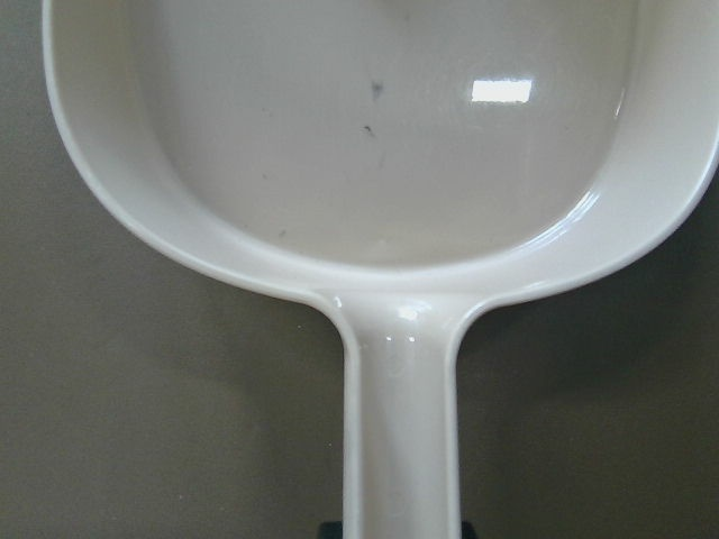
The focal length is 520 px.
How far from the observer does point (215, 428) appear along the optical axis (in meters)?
0.209

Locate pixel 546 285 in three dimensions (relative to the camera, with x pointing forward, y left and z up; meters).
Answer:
(0.167, -0.059, -0.004)

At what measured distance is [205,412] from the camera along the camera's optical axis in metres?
0.209

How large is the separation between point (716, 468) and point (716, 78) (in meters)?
0.153

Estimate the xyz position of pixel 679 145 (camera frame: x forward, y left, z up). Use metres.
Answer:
(0.184, -0.113, 0.045)

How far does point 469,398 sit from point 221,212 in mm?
123

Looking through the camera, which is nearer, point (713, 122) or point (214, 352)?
point (713, 122)

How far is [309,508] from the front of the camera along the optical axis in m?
0.208

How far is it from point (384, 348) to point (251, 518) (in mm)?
115

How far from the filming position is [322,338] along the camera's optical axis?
21.0 centimetres

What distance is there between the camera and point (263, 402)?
0.210m

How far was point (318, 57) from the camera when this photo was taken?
8.12 inches

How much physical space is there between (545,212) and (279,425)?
135mm

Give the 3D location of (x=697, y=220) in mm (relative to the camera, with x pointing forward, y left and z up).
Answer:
(215, -139, 21)

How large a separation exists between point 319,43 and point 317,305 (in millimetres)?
113

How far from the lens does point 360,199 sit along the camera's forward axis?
204 millimetres

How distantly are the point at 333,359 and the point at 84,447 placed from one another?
10.5cm

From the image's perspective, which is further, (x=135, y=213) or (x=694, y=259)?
(x=694, y=259)

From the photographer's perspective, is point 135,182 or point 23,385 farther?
point 23,385

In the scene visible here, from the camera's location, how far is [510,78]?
20.9 cm

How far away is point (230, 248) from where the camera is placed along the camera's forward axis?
0.193m
